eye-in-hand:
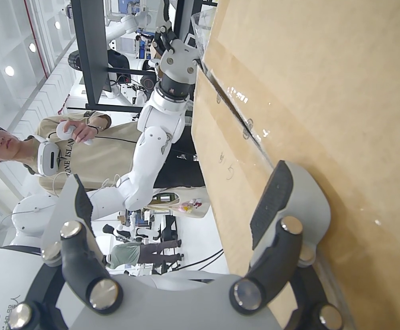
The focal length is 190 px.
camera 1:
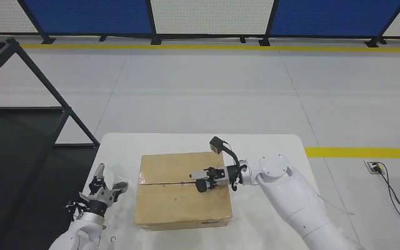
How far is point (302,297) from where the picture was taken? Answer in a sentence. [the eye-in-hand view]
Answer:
Seen from the camera, point (302,297) lies at a depth of 74 mm.
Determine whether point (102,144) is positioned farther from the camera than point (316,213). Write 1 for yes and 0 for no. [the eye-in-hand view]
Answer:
1
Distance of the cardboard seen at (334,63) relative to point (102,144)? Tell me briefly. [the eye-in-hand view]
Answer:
Straight-line distance, point (102,144) to the cardboard seen at (334,63): 885 mm.
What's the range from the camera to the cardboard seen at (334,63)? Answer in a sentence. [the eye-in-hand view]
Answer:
By my estimate, the cardboard seen at (334,63) is 86 mm from the camera.
